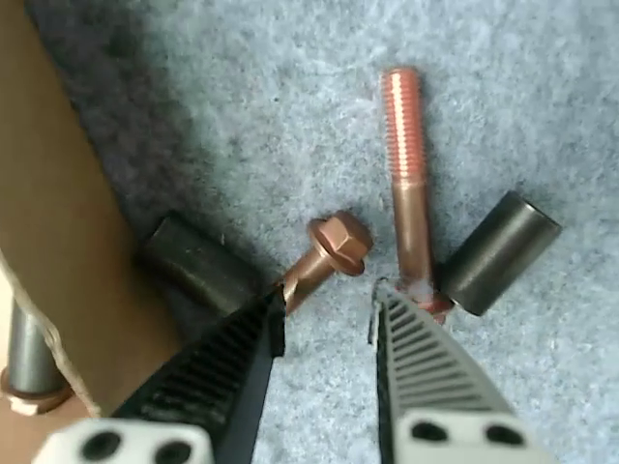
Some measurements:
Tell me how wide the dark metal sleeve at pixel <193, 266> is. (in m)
0.016 metres.
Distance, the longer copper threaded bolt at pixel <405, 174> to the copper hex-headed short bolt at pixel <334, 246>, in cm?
2.7 centimetres.
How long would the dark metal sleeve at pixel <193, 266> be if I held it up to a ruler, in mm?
32 millimetres.
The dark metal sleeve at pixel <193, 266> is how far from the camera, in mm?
119 millimetres.
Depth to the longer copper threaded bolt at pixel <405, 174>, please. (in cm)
11.5 centimetres.
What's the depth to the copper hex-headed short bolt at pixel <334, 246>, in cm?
11.7 centimetres.
